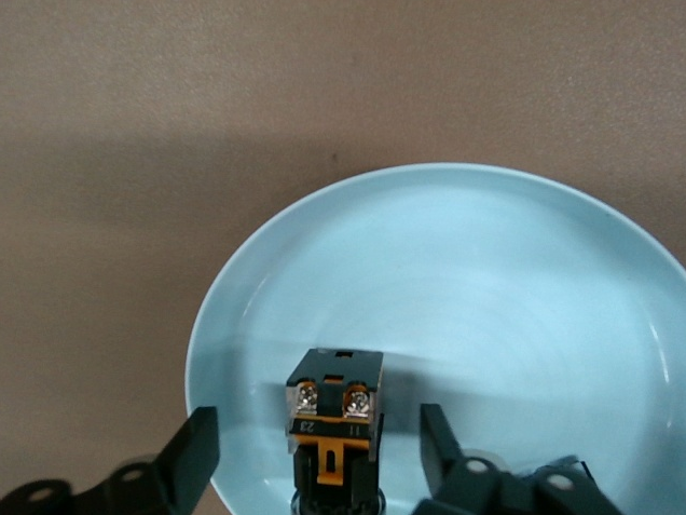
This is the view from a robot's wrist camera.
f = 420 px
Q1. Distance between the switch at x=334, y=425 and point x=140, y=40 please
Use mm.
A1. 142mm

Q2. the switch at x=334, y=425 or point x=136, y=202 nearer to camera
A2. the switch at x=334, y=425

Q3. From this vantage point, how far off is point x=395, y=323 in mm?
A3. 153mm

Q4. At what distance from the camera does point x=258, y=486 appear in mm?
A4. 176mm

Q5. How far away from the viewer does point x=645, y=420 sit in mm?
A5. 144mm

